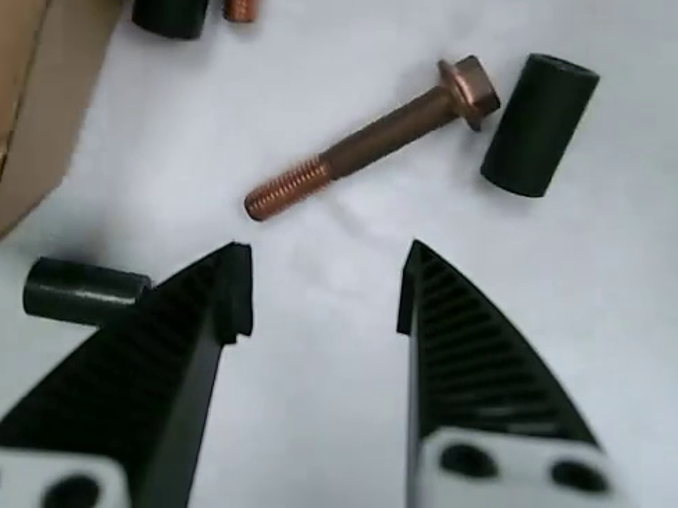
In this image, is the loose sleeve narrower than 0.8cm? Answer yes or no.
No
How far does the loose sleeve extend at its longest?
Roughly 3.7cm
I want to know how far the loose sleeve is from the camera.
Roughly 16.6cm
Find the distance between the copper bolt and the camera.
Roughly 17.7cm
